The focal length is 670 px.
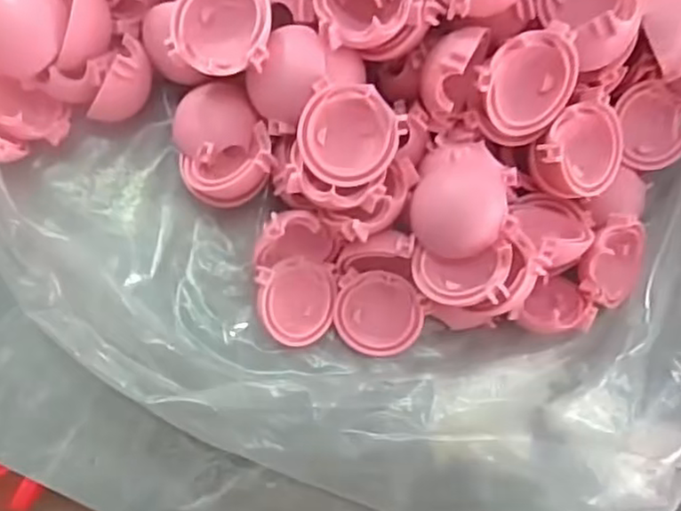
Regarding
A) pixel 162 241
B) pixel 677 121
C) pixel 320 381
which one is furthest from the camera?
pixel 677 121

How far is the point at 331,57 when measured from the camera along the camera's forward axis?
0.698 ft

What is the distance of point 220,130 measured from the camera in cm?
22.0

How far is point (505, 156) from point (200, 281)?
0.11 m

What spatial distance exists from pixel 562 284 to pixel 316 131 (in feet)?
0.34

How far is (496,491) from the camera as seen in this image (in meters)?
0.22

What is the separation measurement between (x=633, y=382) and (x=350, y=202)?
0.365ft

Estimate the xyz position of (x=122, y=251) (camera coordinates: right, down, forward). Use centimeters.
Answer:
(-7.5, -0.1, 22.5)

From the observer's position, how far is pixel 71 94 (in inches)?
8.55

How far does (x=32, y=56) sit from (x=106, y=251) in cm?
6.4

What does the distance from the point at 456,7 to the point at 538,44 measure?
2.9 cm

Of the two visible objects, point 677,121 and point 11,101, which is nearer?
point 11,101

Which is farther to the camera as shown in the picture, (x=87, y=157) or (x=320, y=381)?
(x=87, y=157)

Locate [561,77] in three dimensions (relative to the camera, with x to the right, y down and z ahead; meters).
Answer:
(0.066, -0.052, 0.223)

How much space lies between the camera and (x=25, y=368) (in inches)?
8.62

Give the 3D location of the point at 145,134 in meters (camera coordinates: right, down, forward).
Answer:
(-0.070, -0.041, 0.240)

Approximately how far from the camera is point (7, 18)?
0.21 meters

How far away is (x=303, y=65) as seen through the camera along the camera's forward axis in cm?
20.9

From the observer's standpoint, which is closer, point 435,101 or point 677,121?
point 435,101

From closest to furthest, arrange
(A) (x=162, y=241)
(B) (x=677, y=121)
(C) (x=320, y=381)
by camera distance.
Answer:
(C) (x=320, y=381) → (A) (x=162, y=241) → (B) (x=677, y=121)

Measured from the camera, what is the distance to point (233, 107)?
22.1 cm

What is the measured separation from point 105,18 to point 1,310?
0.336 feet

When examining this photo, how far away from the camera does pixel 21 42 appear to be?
8.38 inches
